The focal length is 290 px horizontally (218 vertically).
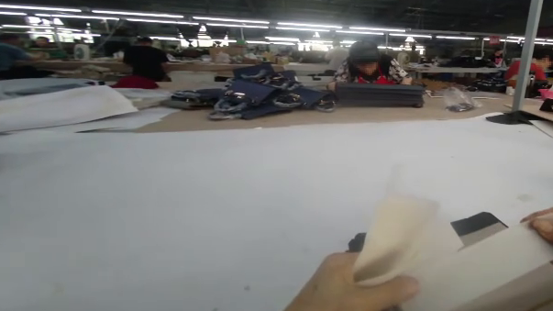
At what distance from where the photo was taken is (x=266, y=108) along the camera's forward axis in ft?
4.06

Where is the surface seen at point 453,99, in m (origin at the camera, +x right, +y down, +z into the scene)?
(0.835, -0.333, 1.194)

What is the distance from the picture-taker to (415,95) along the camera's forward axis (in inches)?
51.75

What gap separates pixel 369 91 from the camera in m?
1.36

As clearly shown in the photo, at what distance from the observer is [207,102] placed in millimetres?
1465

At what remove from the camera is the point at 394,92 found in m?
1.33

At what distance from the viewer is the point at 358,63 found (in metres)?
1.44

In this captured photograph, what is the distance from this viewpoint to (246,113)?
3.975 ft

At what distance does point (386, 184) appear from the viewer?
582 millimetres

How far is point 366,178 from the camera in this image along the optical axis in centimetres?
61.3

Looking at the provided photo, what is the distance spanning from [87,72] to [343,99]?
202.95 inches

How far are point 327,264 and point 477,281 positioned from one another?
12.4cm

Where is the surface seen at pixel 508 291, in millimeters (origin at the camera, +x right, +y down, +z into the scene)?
(188, 154, 227)

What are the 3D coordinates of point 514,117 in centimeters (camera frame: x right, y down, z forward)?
(90.8, -16.5, 89.5)
